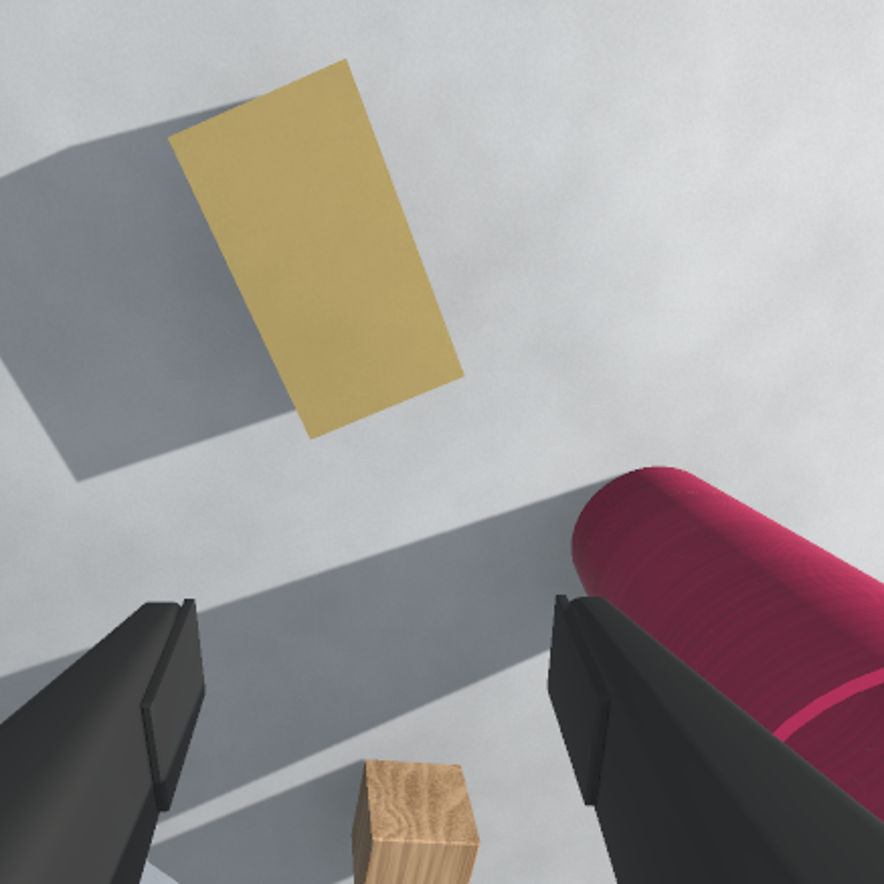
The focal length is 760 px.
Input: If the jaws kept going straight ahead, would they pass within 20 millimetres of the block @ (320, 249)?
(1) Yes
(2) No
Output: 2
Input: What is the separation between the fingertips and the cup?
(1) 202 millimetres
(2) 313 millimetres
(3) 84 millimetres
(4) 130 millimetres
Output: 3
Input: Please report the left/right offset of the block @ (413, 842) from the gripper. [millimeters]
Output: 11 millimetres to the right.
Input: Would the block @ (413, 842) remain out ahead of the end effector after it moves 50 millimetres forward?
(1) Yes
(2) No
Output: 1
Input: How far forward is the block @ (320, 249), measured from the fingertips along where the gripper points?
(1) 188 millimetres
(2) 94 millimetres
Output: 2
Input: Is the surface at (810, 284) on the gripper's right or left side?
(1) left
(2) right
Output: 2
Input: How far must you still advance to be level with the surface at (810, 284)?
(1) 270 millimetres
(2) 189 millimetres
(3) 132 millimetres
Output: 3
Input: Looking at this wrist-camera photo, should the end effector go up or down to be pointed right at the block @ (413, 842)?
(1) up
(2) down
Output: 2
